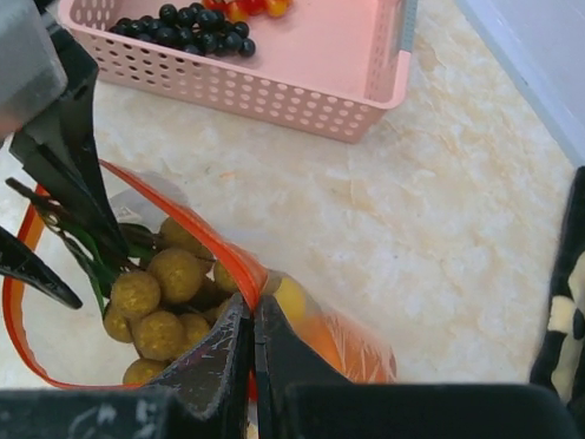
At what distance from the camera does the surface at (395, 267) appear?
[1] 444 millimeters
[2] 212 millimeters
[1] 444 millimeters
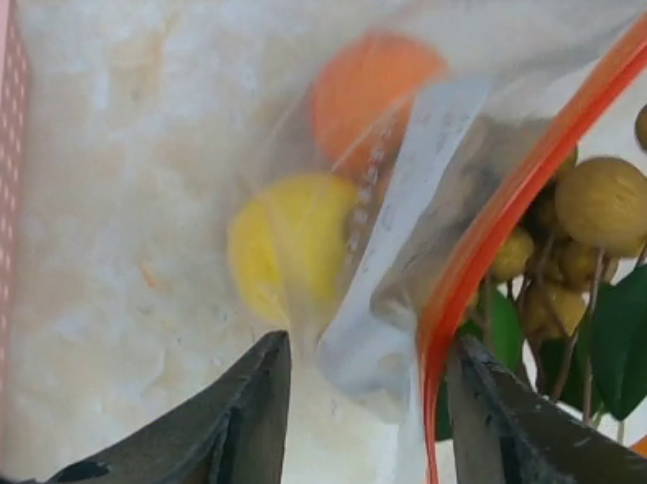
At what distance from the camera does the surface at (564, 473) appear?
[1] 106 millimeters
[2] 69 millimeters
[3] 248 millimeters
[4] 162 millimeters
[2] 69 millimeters
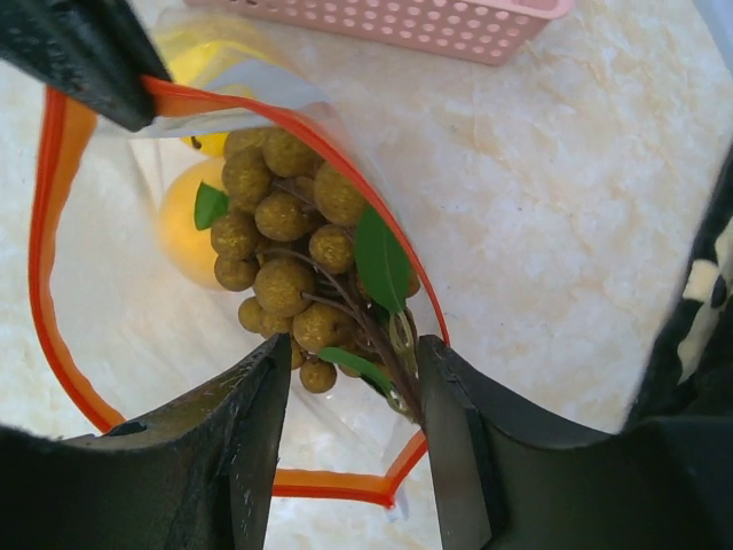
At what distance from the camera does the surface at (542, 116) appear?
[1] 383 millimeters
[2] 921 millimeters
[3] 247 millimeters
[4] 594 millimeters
[1] 383 millimeters
